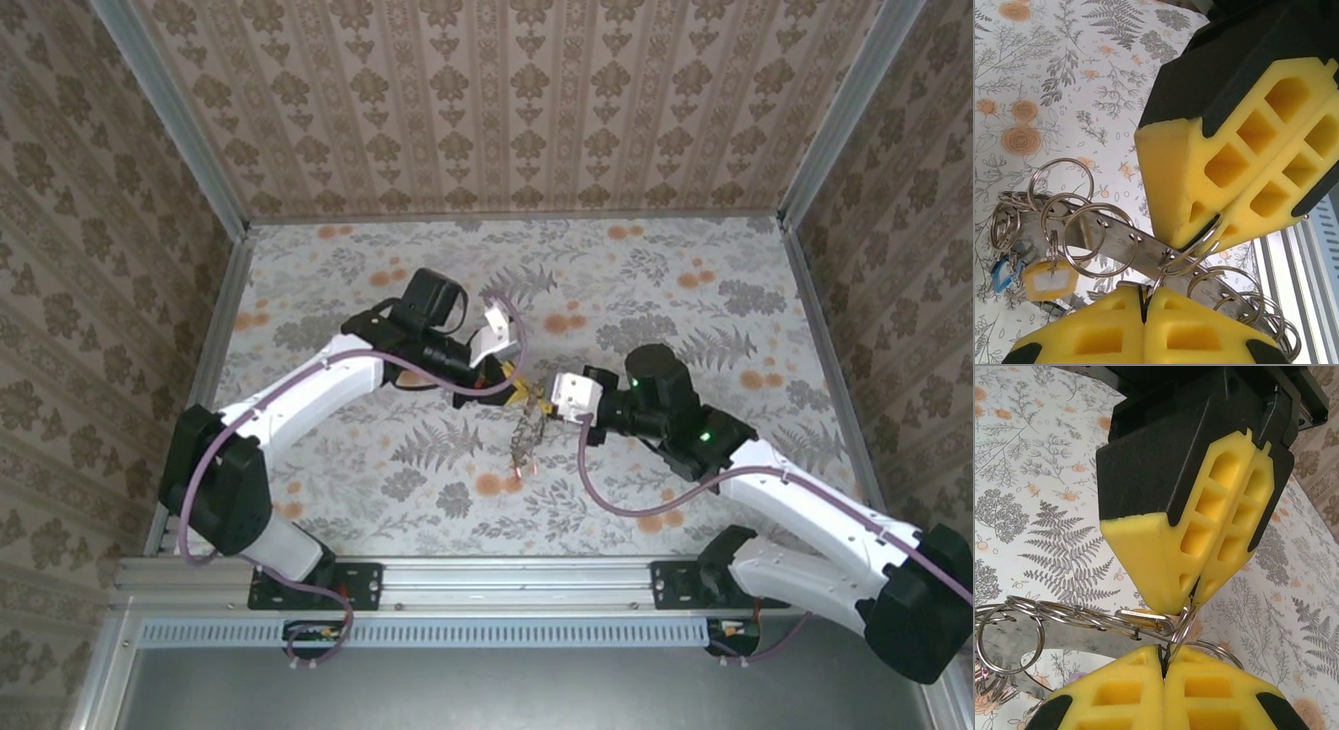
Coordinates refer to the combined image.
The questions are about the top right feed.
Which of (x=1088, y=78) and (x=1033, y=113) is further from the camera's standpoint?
(x=1088, y=78)

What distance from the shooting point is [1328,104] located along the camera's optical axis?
0.300ft

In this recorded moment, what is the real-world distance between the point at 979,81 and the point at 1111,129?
154mm

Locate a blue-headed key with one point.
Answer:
[1003,273]

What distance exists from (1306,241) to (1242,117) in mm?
347

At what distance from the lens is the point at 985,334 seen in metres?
0.234

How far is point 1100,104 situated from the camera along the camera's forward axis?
39.3 cm

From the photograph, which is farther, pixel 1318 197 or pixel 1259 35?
pixel 1318 197

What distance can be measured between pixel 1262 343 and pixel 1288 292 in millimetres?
315

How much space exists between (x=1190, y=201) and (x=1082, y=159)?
0.270 m

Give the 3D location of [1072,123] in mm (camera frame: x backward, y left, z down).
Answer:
(-363, 94, -66)

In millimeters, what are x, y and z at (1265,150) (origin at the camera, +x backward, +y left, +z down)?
(-90, -29, -9)

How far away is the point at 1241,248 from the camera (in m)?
0.351

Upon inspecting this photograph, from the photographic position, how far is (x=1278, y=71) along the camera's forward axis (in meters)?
0.083

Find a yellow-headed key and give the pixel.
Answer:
(1050,282)

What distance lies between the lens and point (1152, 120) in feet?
0.335

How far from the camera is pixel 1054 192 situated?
1.027 feet

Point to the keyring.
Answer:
(1110, 239)

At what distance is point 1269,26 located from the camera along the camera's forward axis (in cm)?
8.0

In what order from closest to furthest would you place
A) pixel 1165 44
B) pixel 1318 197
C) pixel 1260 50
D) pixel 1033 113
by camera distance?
pixel 1260 50 < pixel 1318 197 < pixel 1033 113 < pixel 1165 44
